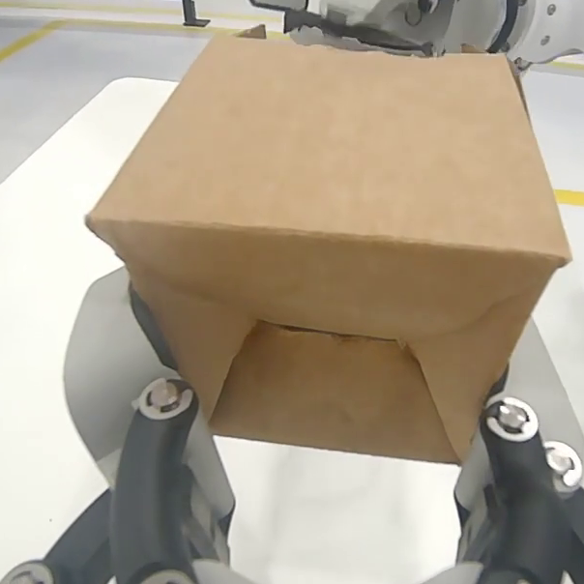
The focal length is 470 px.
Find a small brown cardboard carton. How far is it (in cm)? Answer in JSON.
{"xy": [339, 237], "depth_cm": 7.5}
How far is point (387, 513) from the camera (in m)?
0.276
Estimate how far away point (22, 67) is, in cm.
226.4
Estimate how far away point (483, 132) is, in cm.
9.3
